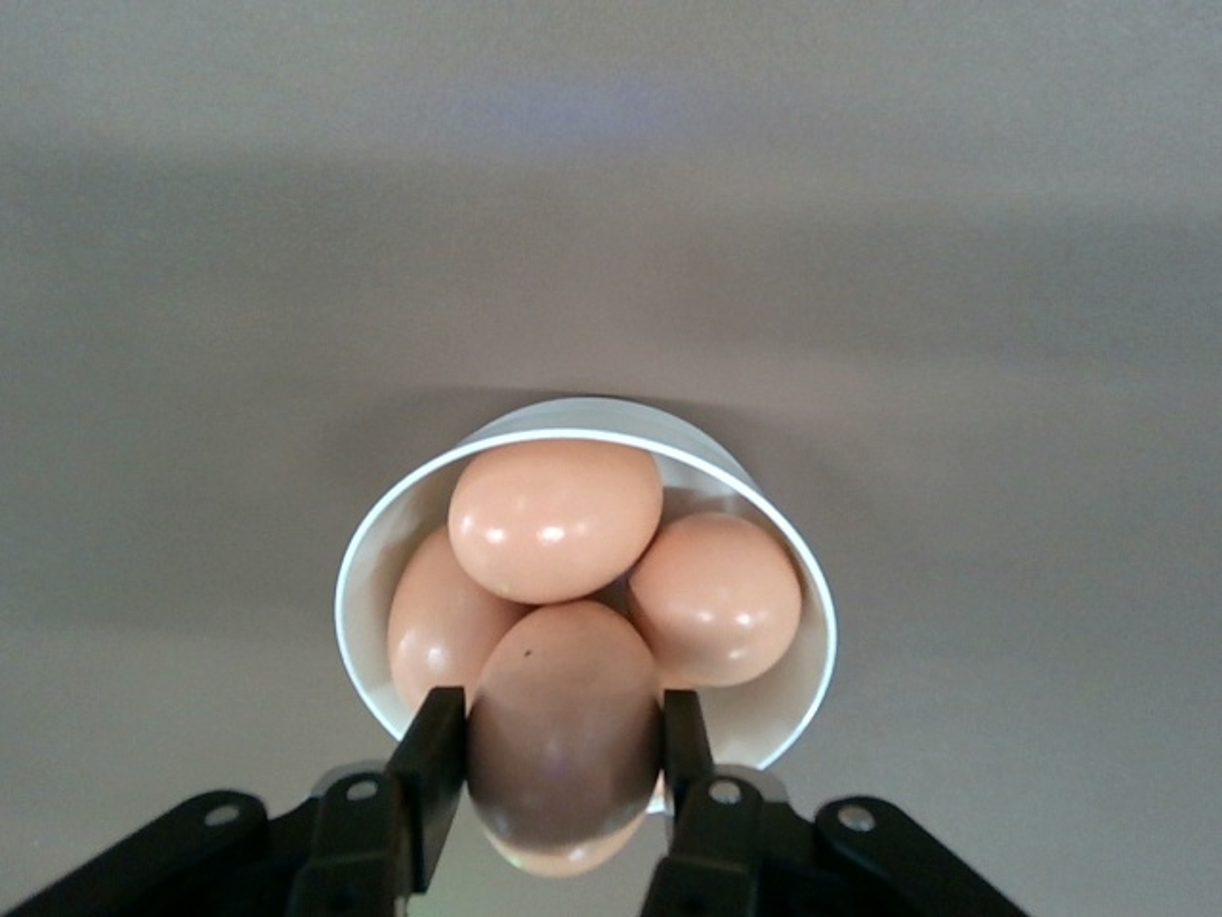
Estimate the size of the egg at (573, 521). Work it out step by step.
Real span ≈ 4.9 cm
Edge pixels: (449, 521), (657, 521)
Apparent span = 657 − 449 = 208 px
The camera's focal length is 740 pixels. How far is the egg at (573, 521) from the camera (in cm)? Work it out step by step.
Depth = focal length × real span / apparent span = 740 × 4.9 / 208 = 17.4 cm
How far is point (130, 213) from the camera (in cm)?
18.0
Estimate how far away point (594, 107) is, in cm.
16.3
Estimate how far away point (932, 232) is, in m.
0.170
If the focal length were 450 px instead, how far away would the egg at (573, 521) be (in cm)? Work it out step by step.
Depth = focal length × real span / apparent span = 450 × 4.9 / 208 = 10.6 cm
